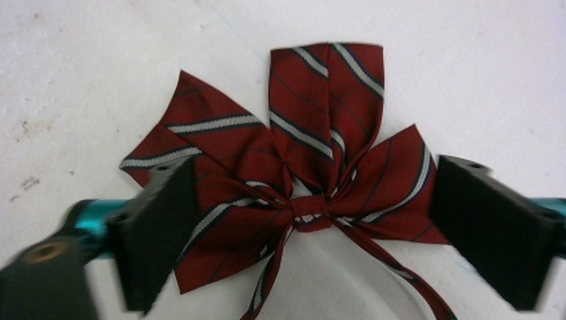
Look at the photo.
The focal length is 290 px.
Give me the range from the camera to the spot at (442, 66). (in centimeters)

Around 16.3cm.

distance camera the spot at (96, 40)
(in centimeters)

Estimated at 17.2cm.

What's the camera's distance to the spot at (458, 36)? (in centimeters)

Its depth is about 16.8cm.

